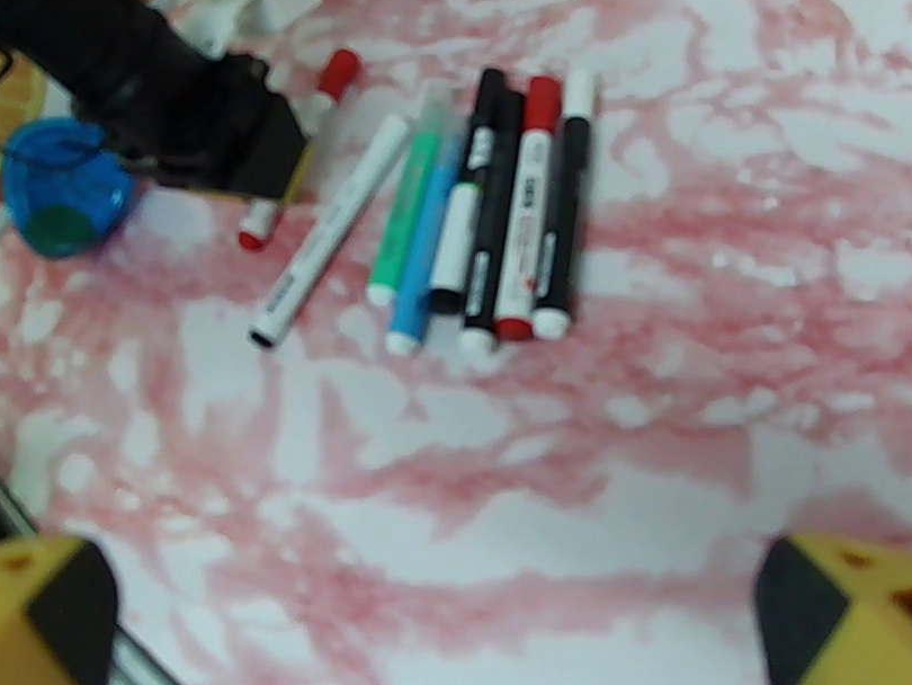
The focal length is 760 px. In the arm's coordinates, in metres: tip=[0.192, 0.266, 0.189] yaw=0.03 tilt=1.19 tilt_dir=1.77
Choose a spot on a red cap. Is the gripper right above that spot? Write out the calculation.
Red cap: at (544, 96)
Where the gripper would land: (648, 671)
Gap right in the image ≈ -0.011 m
Gap up in the image ≈ 0.272 m
Image right, in the arm's axes = (cos(yaw), sin(yaw)) = (cos(0.03), sin(0.03)) = (1.000, 0.030)
Image up, in the arm's axes = (-sin(yaw), cos(yaw)) = (-0.030, 1.000)
Move = gap right · image right + gap up · image up = -0.011 · (1.000, 0.030) + 0.272 · (-0.030, 1.000) = (-0.019, 0.272) m
Target = tip + move = (0.192, 0.266) + (-0.019, 0.272) = (0.173, 0.538) m
Distance to move = √((-0.019)² + 0.272²) = 0.273 m
Lined up (within 0.02 m)? 0.273 ≥ 0.02, so no
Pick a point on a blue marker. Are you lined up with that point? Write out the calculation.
Blue marker: at (414, 292)
Where the gripper would land: (648, 671)
Gap right in the image ≈ -0.083 m
Gap up in the image ≈ 0.176 m
Image right, in the arm's axes = (cos(yaw), sin(yaw)) = (cos(0.03), sin(0.03)) = (1.000, 0.030)
Image up, in the arm's axes = (-sin(yaw), cos(yaw)) = (-0.030, 1.000)
Move = gap right · image right + gap up · image up = -0.083 · (1.000, 0.030) + 0.176 · (-0.030, 1.000) = (-0.088, 0.174) m
Target = tip + move = (0.192, 0.266) + (-0.088, 0.174) = (0.104, 0.440) m
Distance to move = √((-0.088)² + 0.174²) = 0.195 m
Lined up (within 0.02 m)? 0.195 ≥ 0.02, so no
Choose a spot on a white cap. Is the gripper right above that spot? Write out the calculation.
White cap: at (550, 325)
Where the gripper would land: (648, 671)
Gap right in the image ≈ -0.024 m
Gap up in the image ≈ 0.146 m
Image right, in the arm's axes = (cos(yaw), sin(yaw)) = (cos(0.03), sin(0.03)) = (1.000, 0.030)
Image up, in the arm's axes = (-sin(yaw), cos(yaw)) = (-0.030, 1.000)
Move = gap right · image right + gap up · image up = -0.024 · (1.000, 0.030) + 0.146 · (-0.030, 1.000) = (-0.028, 0.145) m
Target = tip + move = (0.192, 0.266) + (-0.028, 0.145) = (0.164, 0.411) m
Distance to move = √((-0.028)² + 0.145²) = 0.148 m
Lined up (within 0.02 m)? 0.148 ≥ 0.02, so no
